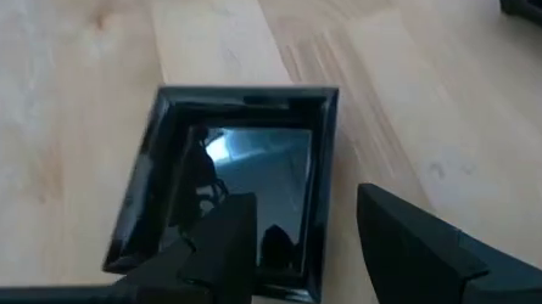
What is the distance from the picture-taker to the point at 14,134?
0.164 m

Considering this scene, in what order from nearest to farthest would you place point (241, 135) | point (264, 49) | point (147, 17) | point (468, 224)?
point (468, 224) < point (241, 135) < point (264, 49) < point (147, 17)

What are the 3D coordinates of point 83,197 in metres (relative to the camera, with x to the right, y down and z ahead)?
(-0.068, 0.017, 0.144)

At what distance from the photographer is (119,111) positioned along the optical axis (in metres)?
0.156

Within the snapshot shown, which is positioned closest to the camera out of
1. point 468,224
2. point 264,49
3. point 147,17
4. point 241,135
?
point 468,224

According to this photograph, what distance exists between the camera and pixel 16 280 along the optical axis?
0.136 meters

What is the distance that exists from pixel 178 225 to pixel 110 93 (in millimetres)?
71

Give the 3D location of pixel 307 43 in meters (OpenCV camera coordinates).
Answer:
(0.014, -0.042, 0.150)

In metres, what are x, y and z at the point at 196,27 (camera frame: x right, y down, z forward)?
(-0.032, -0.054, 0.167)

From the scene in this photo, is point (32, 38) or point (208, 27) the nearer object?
point (208, 27)

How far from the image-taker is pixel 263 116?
0.132m

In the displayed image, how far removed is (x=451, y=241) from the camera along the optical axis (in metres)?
0.072

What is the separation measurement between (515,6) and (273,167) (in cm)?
9.5

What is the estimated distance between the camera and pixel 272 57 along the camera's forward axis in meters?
0.150

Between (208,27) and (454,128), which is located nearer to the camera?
(454,128)

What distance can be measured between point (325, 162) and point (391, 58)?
50 mm

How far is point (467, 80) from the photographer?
5.07 inches

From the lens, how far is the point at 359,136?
0.129m

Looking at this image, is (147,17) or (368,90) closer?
(368,90)

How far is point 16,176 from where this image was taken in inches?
6.09

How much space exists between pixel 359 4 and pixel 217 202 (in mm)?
94

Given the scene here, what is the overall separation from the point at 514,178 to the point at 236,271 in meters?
0.086
